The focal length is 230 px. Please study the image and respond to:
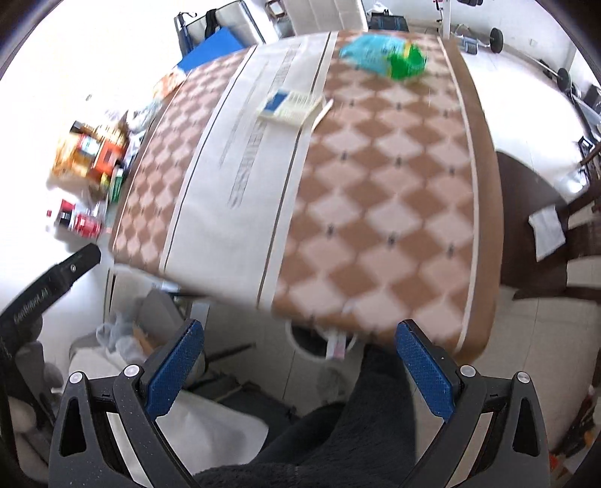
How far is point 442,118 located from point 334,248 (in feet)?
0.95

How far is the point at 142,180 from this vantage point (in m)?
0.51

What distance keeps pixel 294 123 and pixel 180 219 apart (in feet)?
0.94

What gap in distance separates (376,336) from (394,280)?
8.4cm

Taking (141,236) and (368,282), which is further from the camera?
(141,236)

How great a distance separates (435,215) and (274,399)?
122.0 cm

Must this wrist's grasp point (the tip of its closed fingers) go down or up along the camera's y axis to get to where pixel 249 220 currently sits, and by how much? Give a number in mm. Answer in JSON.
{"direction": "up", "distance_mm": 92}

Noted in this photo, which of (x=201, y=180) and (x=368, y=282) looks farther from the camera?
(x=201, y=180)

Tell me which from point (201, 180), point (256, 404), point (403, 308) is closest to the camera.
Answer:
point (403, 308)

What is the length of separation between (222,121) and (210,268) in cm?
32.4

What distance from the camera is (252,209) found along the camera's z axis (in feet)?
1.20

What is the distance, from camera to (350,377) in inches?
38.14

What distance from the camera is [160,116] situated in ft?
1.83

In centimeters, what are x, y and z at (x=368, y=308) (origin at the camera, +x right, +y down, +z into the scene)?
(9.3, 7.0, 29.1)

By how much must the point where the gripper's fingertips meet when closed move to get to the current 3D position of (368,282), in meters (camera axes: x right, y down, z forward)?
(0.091, -0.001, 0.165)

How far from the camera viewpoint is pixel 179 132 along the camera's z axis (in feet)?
1.59

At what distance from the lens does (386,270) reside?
289mm

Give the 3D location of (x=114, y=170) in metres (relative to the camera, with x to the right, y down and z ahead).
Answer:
(-0.598, -0.278, 0.536)

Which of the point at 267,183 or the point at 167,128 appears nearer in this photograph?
the point at 267,183

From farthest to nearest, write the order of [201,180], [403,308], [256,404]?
[256,404] > [201,180] > [403,308]

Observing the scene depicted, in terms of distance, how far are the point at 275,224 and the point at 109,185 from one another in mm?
693

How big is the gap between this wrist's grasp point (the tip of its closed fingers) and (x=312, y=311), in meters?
0.20

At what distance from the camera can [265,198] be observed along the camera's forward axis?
0.36 metres

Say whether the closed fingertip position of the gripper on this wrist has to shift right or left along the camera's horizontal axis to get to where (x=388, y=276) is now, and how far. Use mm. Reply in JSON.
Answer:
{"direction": "right", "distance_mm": 116}

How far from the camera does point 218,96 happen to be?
1.513 feet

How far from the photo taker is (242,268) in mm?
361

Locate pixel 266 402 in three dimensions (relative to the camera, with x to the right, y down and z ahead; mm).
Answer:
(-173, 786, 1049)
